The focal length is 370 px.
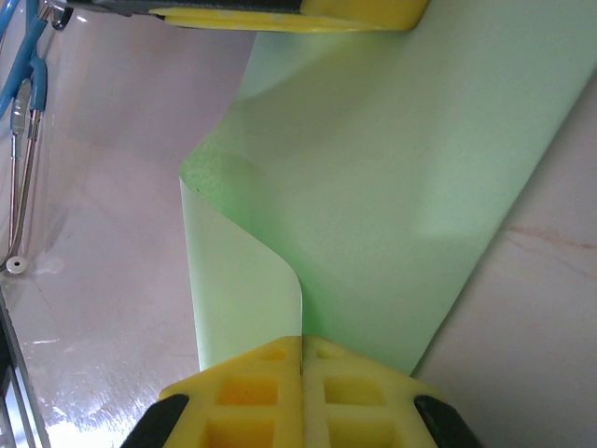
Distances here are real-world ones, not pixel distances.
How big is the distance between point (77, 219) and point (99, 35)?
4.58 inches

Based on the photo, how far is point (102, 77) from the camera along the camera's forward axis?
21.7 cm

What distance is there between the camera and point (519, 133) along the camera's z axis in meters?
0.073

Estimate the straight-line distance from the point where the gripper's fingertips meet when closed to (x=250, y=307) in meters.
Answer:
0.027

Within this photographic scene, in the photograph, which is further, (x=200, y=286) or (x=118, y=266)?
(x=118, y=266)

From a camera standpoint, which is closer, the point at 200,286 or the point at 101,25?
the point at 200,286

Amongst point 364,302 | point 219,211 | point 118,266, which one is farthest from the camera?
point 118,266

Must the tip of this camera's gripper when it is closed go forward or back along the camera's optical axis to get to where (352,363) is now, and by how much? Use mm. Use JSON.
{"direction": "back", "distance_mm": 19}

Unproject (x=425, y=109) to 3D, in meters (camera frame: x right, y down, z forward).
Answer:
(0.031, -0.027, 0.086)

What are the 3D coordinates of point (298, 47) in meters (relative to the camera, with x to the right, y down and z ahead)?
(0.000, -0.056, 0.115)

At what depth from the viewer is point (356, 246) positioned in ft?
0.310

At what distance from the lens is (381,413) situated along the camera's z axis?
0.193 feet

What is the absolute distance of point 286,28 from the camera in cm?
9.2

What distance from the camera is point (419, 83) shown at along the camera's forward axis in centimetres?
8.8

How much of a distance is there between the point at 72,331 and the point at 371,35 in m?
0.217

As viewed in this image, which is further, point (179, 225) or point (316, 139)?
point (179, 225)

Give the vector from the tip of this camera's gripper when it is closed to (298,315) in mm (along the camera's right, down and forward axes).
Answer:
(-1, -8, 9)

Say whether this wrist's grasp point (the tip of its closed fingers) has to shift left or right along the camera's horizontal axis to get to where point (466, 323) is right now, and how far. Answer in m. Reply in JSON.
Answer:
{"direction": "right", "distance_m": 0.034}

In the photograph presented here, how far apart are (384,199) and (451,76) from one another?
0.104 ft

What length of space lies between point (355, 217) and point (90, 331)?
0.168 m

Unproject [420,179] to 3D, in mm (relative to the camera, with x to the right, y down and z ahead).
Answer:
(29, -10, 86)

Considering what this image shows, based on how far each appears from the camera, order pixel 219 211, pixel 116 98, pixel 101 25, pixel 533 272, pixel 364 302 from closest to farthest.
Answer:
pixel 533 272, pixel 364 302, pixel 219 211, pixel 116 98, pixel 101 25

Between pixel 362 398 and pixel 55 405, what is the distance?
0.731 ft

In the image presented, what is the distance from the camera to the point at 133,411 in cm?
15.7

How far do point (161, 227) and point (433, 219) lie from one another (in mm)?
115

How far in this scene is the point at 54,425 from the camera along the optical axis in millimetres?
213

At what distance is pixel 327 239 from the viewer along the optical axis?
0.329 feet
